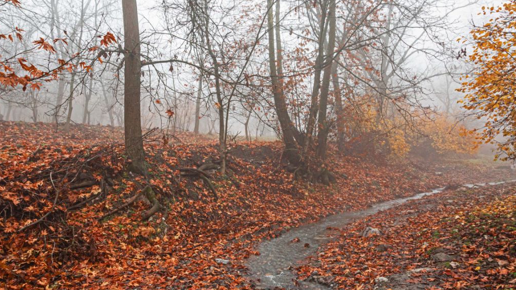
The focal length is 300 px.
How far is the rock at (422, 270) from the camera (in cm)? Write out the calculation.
Edge pixels: (411, 271), (434, 269)
True size: about 38.4 cm
Size in the image = sqrt((434 - 411)^2 + (271 - 269)^2) = 23 px
Distance = focal length * true size / size in the image = 300 * 38.4 / 23 = 500.9 cm
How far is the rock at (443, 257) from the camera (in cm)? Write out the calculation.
Edge pixels: (430, 258), (452, 256)
True size: about 37.7 cm
Size in the image = sqrt((452 - 430)^2 + (258 - 256)^2) = 22 px
Distance = focal length * true size / size in the image = 300 * 37.7 / 22 = 514.1 cm
